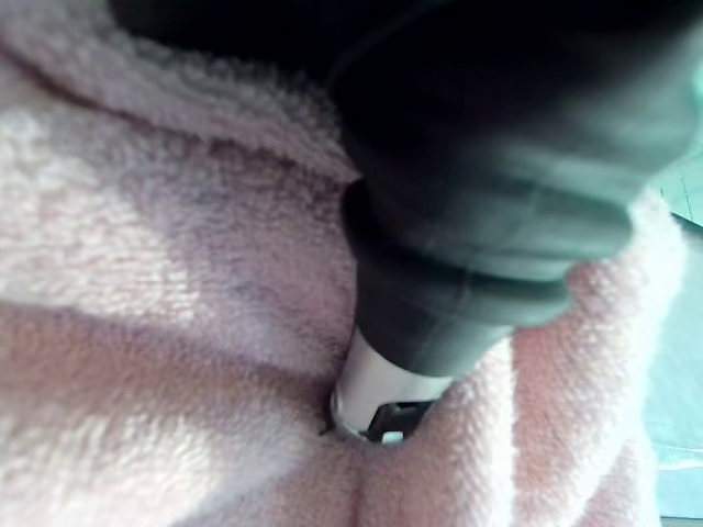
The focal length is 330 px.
1. What's the camera's distance to the spot at (158, 216)? Reply in plain English.
From the lens, the spot at (158, 216) is about 8.1 centimetres away.
2. From this vantage point, how far off is the spot at (566, 421)? Reply in plain English.
Relative to the camera, the spot at (566, 421) sits at a depth of 7.7 centimetres.
3. Please tell me the depth of the spot at (453, 228) as seen from the camera. Reply in plain English.
The spot at (453, 228) lies at roughly 6.3 centimetres from the camera.
4. In this picture, how far from the camera is the spot at (419, 433)? Reply in plain English.
The spot at (419, 433) sits 7.9 centimetres from the camera.
5. depth of the spot at (4, 428)
Reply in plain English.
The spot at (4, 428) appears at a camera distance of 7.2 centimetres.
6. How far from the camera would you say the spot at (97, 262) is? Reply in plain English.
From where the picture was taken, the spot at (97, 262) is about 7.9 centimetres away.
